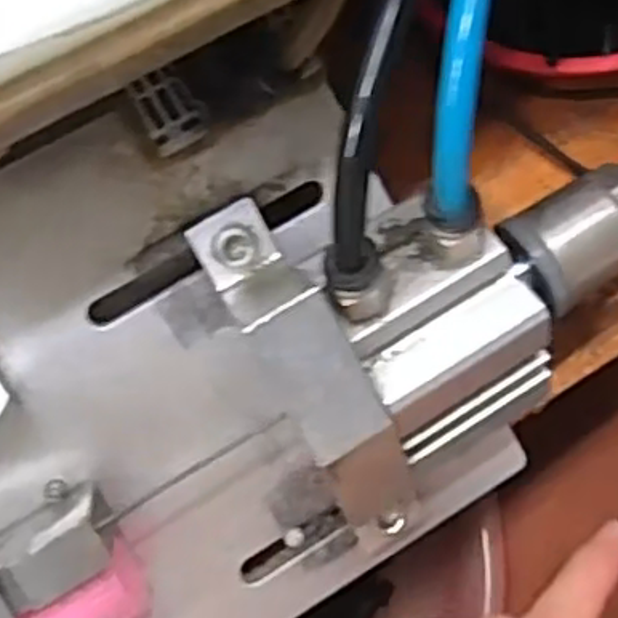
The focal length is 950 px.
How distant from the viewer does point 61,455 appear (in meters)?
0.284

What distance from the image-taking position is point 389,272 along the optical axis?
233 mm

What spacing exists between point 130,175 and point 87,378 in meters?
0.060

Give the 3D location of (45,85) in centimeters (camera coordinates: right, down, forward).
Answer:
(-5.1, -4.4, 18.5)

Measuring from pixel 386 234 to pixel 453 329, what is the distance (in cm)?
3.2

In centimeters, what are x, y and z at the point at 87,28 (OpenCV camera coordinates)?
(-4.2, -5.3, 17.7)

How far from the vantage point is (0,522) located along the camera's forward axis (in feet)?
0.915

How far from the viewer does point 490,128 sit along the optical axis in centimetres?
32.8

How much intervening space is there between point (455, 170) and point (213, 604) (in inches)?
6.14

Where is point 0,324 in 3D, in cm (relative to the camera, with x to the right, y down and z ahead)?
(-8.5, 0.3, 27.1)

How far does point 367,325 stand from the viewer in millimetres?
230

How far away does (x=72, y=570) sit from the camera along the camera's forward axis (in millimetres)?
254

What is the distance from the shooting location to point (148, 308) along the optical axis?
0.914ft

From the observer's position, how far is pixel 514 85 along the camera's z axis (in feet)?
1.081

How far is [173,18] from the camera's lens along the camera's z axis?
0.605ft
